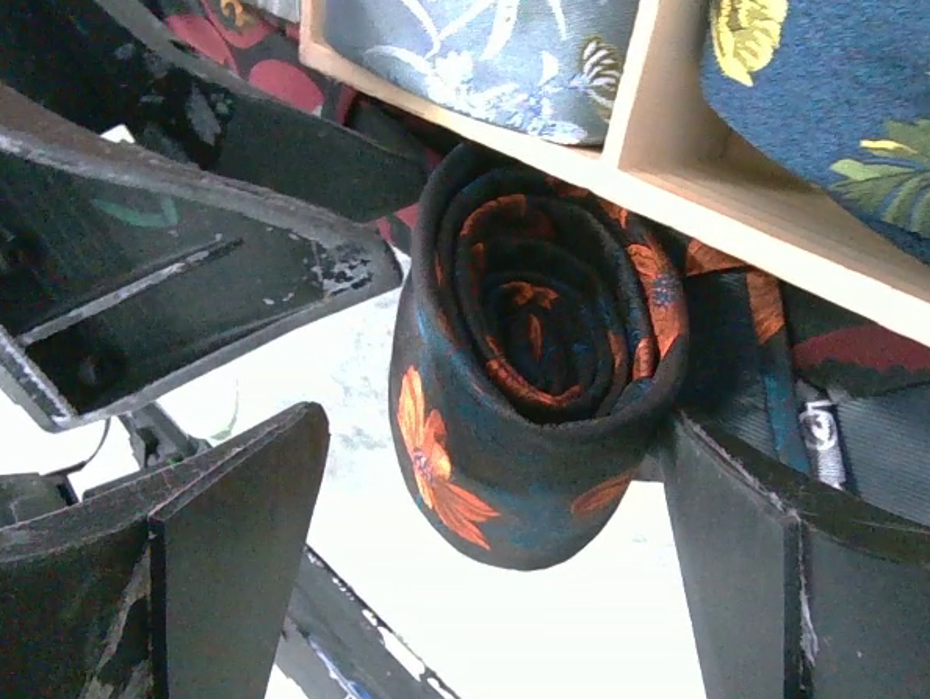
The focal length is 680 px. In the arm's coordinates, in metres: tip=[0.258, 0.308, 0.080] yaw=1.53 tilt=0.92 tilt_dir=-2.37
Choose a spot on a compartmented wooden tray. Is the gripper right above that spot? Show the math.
Compartmented wooden tray: pixel (674, 166)
Where the gripper would land: (491, 417)
Offset right in the image ≈ 0.021 m
Offset up in the image ≈ 0.053 m
Image right, in the arm's axes = (cos(yaw), sin(yaw)) = (cos(1.53), sin(1.53)) = (0.041, 0.999)
Image up, in the arm's axes = (-sin(yaw), cos(yaw)) = (-0.999, 0.041)
Move = offset right × image right + offset up × image up = 0.021 × (0.041, 0.999) + 0.053 × (-0.999, 0.041) = (-0.052, 0.023) m
Goal = tip + move = (0.258, 0.308) + (-0.052, 0.023) = (0.206, 0.331) m
Length of the move = √((-0.052)² + 0.023²) = 0.057 m
Lined up (within 0.02 m)? 0.057 ≥ 0.02, so no
